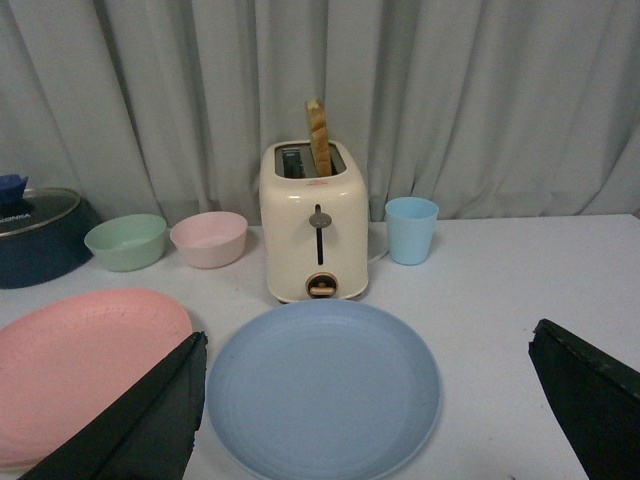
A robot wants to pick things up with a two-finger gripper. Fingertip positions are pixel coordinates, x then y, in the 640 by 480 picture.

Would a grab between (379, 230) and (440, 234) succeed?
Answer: Yes

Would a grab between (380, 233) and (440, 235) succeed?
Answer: Yes

